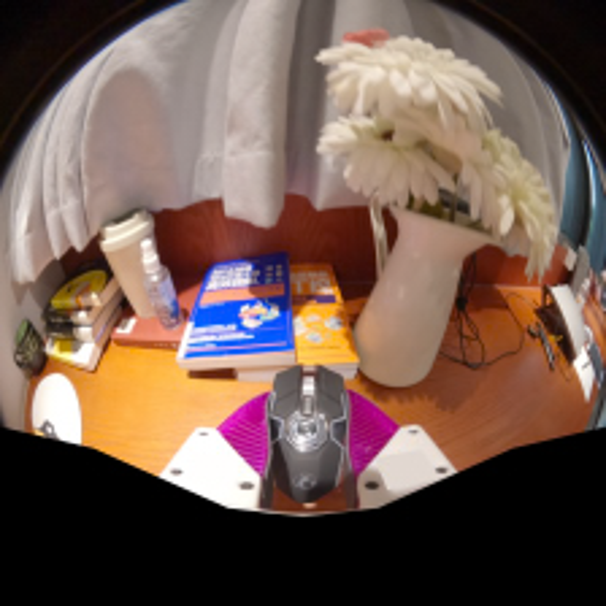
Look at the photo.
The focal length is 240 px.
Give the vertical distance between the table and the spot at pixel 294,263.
4.2 cm
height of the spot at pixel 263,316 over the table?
5.9 cm
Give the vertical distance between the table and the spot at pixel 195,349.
4.8 cm
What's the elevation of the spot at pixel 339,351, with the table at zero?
3.9 cm
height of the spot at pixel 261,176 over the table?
22.9 cm
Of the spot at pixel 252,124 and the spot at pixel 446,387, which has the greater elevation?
the spot at pixel 252,124
